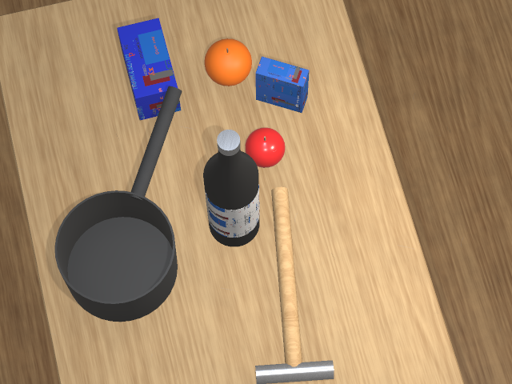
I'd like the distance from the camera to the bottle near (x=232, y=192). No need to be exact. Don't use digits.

one hundred eighty-three centimetres

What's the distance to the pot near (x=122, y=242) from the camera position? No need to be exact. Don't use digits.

two hundred one centimetres

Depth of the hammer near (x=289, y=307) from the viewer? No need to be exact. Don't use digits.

one hundred ninety-five centimetres

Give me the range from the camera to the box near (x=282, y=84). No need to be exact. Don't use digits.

two hundred two centimetres

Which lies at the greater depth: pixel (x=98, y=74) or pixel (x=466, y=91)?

pixel (x=466, y=91)

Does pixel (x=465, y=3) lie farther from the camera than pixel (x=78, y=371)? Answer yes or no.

yes

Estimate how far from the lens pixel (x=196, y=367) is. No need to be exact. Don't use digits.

one hundred ninety-four centimetres

